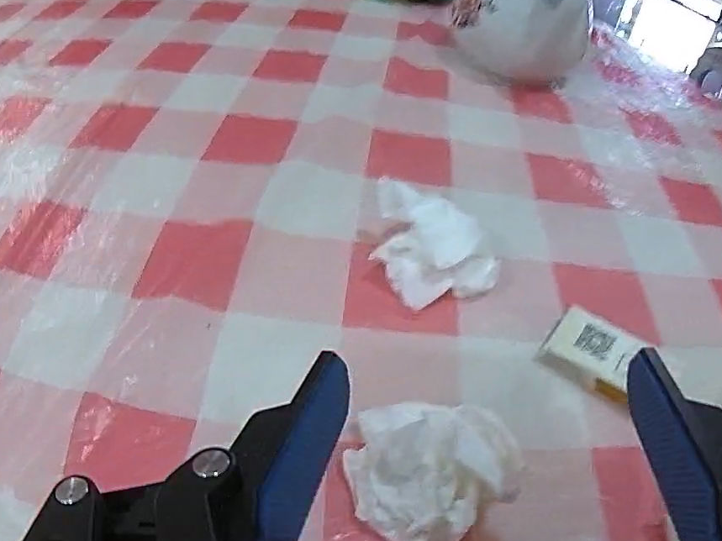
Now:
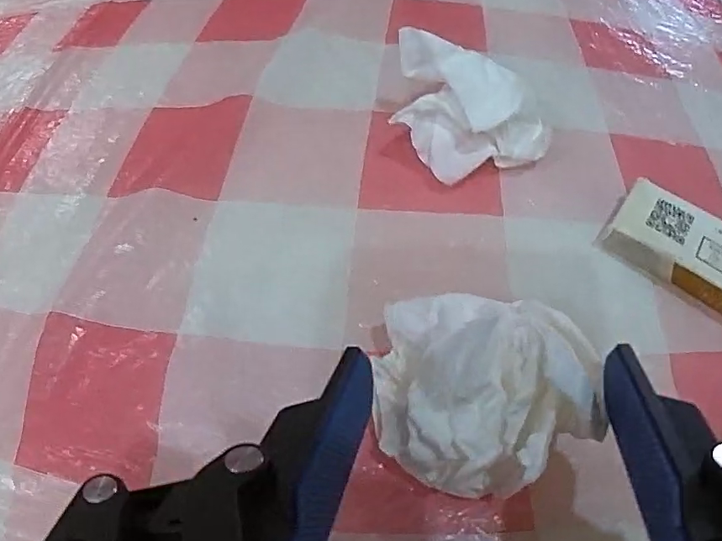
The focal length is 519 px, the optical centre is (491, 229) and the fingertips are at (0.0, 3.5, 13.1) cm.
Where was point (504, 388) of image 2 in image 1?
[436, 468]
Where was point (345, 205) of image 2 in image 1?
[331, 323]
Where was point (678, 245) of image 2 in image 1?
[600, 362]
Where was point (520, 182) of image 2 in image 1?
[474, 308]
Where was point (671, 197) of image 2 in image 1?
[599, 321]
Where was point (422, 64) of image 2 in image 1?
[396, 207]
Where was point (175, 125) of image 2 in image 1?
[186, 240]
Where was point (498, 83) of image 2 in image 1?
[458, 227]
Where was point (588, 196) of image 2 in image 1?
[530, 320]
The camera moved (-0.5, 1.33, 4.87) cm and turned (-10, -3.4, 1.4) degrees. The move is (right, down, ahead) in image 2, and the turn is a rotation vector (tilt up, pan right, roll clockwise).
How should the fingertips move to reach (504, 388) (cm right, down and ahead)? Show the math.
Match in image 1: (436, 468)
Lens distortion: too large to triangulate
Depth ≈ 11.2 cm
Right of the camera = (x - centre x) * depth / focal length = (504 - 491) * 11.2 / 519 = 0.3 cm
Down from the camera = (y - centre y) * depth / focal length = (388 - 229) * 11.2 / 519 = 3.4 cm
Offset = (right, down, depth) - fingertips = (0.3, 3.4, 11.2) - (0.0, 3.5, 13.1) = (0.3, -0.1, -1.9) cm
Between the fingers? yes
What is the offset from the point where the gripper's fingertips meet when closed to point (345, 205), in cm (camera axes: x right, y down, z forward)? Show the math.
Match in image 1: (331, 323)
Lens distortion: too large to triangulate
Depth ≈ 18.8 cm
Right of the camera = (x - centre x) * depth / focal length = (345 - 491) * 18.8 / 519 = -5.3 cm
Down from the camera = (y - centre y) * depth / focal length = (205 - 229) * 18.8 / 519 = -0.9 cm
Offset = (right, down, depth) - fingertips = (-5.3, -0.9, 18.8) - (0.0, 3.5, 13.1) = (-5.3, -4.4, 5.7) cm
Between the fingers? no
